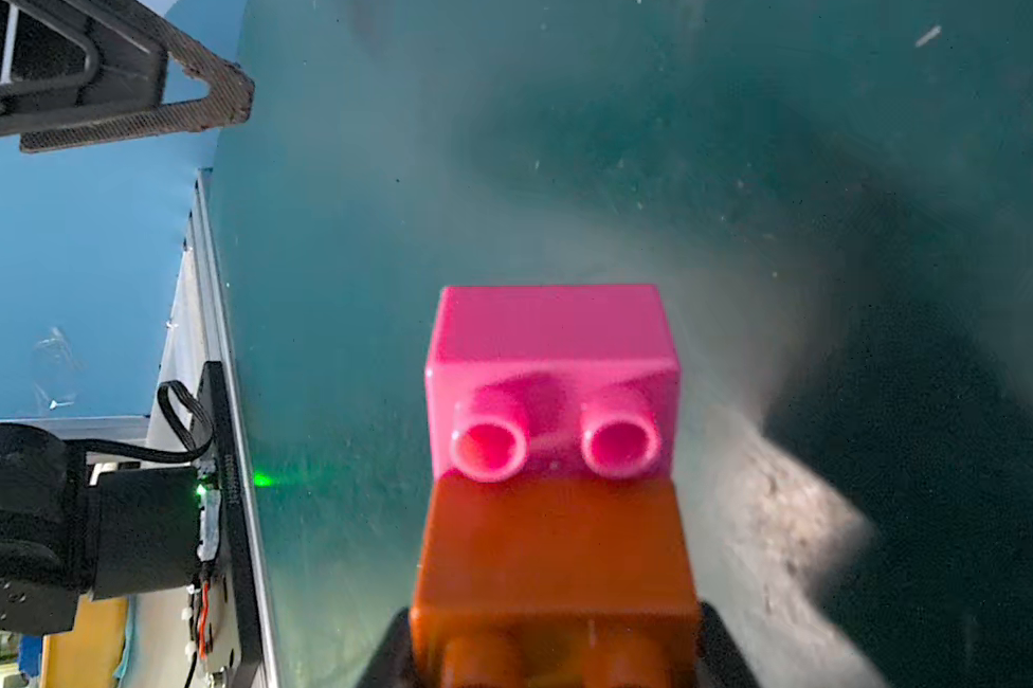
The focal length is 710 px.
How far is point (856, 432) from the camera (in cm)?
10.2
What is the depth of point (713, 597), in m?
0.120
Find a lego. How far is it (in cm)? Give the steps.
Position in the image: (550, 361)
Edges: (425, 385), (679, 382)
Size in the image = sqrt((679 - 425)**2 + (385 - 382)**2) = 254 px
Physical size ~ 3.2 cm
Distance = focal length * physical size / size in the image = 710 * 3.2 / 254 = 8.9 cm
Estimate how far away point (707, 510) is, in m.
0.123
